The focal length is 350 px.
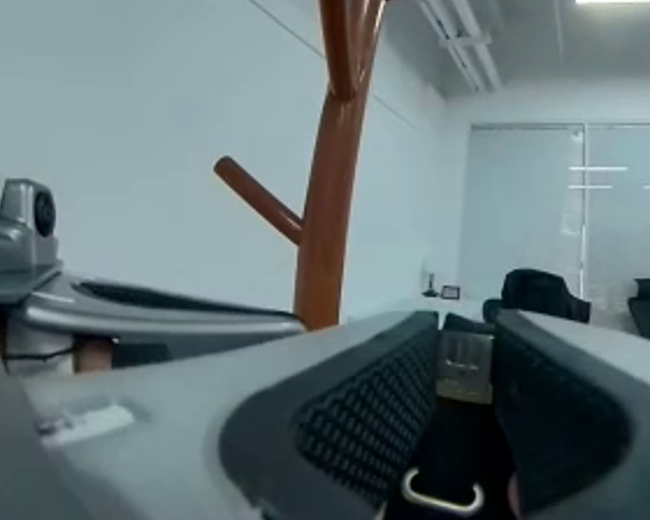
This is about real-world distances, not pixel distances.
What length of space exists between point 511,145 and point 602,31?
1467 mm

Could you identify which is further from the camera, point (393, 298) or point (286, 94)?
point (393, 298)

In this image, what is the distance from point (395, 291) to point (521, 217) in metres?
1.26

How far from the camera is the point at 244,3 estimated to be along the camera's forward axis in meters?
1.27

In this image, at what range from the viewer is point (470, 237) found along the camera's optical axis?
3.03m

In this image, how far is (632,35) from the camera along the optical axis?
71.75 inches

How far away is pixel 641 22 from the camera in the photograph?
172.8 centimetres

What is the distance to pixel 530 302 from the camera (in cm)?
158.4

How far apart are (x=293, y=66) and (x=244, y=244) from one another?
33.40 inches

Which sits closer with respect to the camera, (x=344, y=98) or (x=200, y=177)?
(x=344, y=98)

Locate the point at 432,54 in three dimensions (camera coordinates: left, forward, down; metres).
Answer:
(-0.860, 2.636, -1.792)

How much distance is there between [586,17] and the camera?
2.05 meters

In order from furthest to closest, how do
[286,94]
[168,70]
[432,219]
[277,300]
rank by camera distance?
1. [432,219]
2. [277,300]
3. [286,94]
4. [168,70]

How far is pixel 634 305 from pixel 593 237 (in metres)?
0.67

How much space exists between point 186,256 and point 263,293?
1.448 ft

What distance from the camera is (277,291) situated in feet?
5.97

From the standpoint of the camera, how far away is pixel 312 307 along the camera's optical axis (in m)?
0.26

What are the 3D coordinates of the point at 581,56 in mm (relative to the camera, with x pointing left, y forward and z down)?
(-2225, 2169, -1749)

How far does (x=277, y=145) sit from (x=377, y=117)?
2.893ft

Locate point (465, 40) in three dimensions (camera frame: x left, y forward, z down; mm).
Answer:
(-884, 1940, -1484)

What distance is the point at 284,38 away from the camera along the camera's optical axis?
1.48 m

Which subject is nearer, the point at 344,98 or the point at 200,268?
the point at 344,98

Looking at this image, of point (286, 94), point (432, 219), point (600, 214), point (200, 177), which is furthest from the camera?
point (432, 219)
